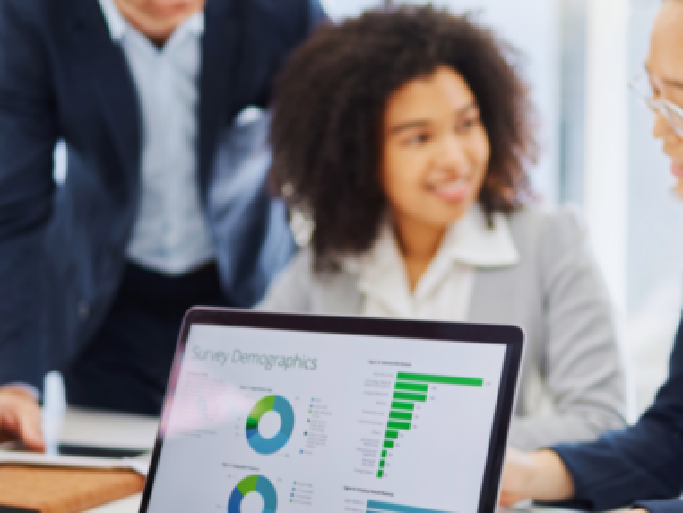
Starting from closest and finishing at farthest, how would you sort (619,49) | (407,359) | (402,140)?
(407,359), (402,140), (619,49)

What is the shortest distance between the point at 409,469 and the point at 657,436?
24.7 inches

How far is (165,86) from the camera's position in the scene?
1.96 metres

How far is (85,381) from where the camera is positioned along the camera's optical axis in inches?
79.5

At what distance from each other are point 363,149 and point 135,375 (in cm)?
73

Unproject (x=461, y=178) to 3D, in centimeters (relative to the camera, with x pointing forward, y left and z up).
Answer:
(171, -23, 15)

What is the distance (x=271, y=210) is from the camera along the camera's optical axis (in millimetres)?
2133

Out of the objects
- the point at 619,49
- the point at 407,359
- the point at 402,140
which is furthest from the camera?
the point at 619,49

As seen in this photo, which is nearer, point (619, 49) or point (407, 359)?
point (407, 359)

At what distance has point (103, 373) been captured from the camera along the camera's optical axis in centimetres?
201

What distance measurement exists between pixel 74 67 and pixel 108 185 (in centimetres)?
26

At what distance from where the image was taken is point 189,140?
78.9 inches

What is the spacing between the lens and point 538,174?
10.8 feet

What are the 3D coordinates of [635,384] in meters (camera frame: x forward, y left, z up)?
(3.34, -1.13, -0.49)

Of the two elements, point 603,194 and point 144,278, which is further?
point 603,194

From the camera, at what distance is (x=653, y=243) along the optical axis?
334cm

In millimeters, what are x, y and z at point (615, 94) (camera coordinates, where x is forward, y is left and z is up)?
(3289, -1033, 610)

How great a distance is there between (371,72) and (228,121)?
0.38 m

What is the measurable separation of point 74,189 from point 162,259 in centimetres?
26

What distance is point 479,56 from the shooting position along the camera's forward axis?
72.7 inches

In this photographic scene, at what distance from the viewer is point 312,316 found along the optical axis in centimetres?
87

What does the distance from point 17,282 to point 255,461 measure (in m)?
1.19
